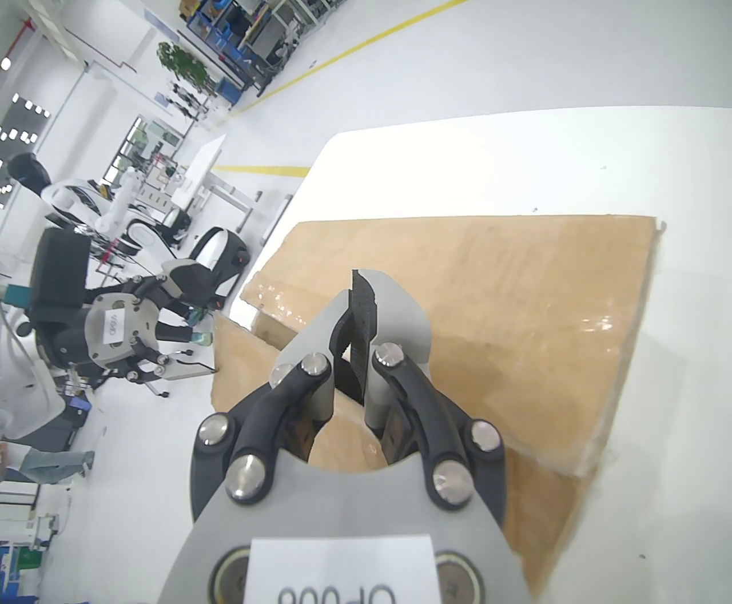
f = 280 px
Distance of the spot at pixel [606, 167] from the lens? Roughly is fine.

0.3 metres.

How far is the spot at pixel [232, 158] from me, looking through this camera? Roughly is fine.

4.0 metres.

Tell me which of the spot at pixel [241, 96] and the spot at pixel [395, 417] is more distant from the lens.

The spot at pixel [241, 96].

Tell me the distance from the viewpoint to the spot at pixel [284, 118]. Roughly is fine.

3.2 metres.

